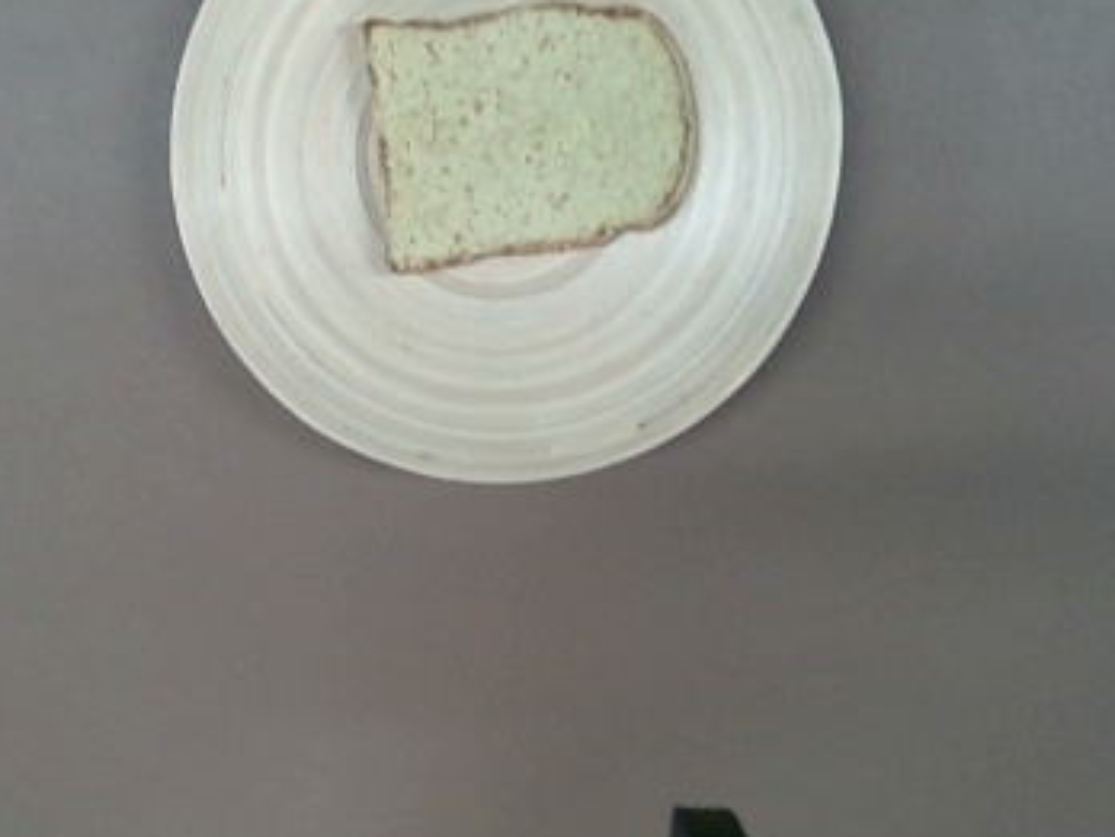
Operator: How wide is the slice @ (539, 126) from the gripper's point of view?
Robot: The slice @ (539, 126): about 14.1 cm.
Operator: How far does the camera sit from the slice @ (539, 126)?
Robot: The depth is 56.2 cm.
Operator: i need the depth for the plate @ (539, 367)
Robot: Roughly 59.4 cm from the viewpoint.
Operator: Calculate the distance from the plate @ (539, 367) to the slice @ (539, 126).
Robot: It comes to 11.2 cm.
